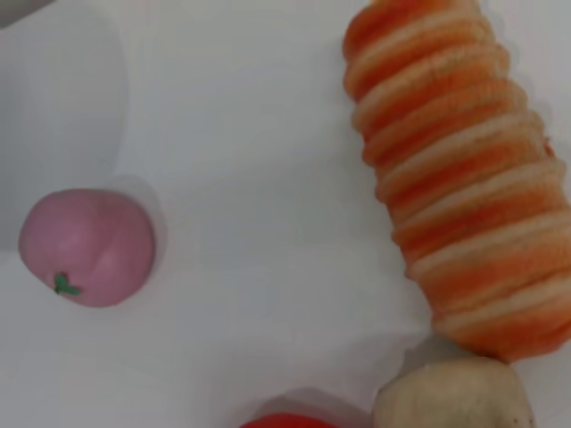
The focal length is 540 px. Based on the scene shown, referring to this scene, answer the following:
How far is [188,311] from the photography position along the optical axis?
27.4 cm

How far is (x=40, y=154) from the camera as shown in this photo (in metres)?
0.34

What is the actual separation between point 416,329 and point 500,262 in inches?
2.36

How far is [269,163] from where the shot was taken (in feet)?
0.87

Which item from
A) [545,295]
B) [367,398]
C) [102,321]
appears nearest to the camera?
[545,295]

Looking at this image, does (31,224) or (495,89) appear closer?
(495,89)

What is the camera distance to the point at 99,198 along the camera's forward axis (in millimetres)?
272

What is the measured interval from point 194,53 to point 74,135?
0.306 ft

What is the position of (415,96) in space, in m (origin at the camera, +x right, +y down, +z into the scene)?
(0.044, -0.042, 0.193)

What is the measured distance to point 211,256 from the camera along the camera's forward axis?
27.2 cm

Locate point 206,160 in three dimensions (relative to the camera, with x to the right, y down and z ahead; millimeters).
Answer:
(-44, -29, 282)

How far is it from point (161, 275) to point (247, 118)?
94mm

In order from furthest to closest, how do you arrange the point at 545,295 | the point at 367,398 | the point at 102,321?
the point at 102,321 > the point at 367,398 > the point at 545,295

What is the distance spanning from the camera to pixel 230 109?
0.919 ft

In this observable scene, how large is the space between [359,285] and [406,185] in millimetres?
60

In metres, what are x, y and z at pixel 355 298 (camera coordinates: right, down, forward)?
(0.028, 0.036, 0.236)

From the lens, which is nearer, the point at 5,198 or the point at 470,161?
the point at 470,161

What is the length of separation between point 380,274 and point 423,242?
4.5cm

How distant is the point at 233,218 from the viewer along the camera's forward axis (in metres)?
0.27

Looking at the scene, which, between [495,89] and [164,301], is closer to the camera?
[495,89]

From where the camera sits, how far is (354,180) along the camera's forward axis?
0.24 meters

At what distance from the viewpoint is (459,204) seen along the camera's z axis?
181 millimetres

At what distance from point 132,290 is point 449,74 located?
18.4 centimetres
